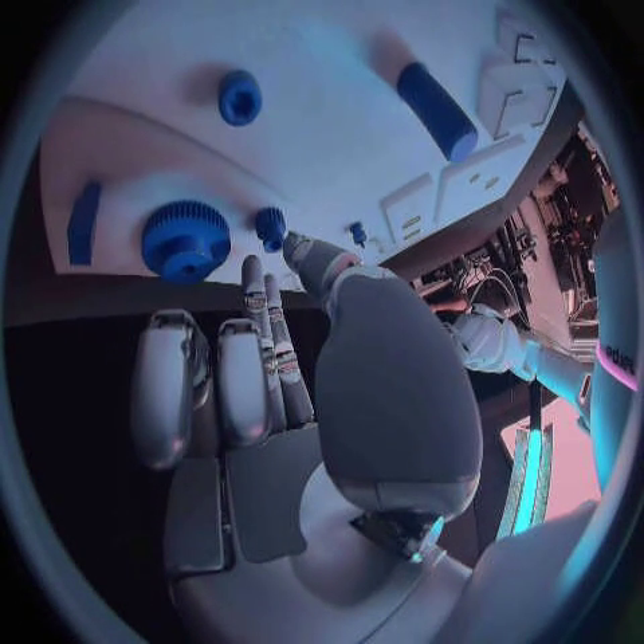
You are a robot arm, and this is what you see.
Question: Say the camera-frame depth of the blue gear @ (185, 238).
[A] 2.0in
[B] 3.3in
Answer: [B]

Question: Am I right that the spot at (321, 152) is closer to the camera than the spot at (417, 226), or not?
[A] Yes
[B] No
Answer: [A]

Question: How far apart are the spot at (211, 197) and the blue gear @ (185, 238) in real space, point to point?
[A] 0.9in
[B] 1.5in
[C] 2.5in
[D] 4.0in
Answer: [A]

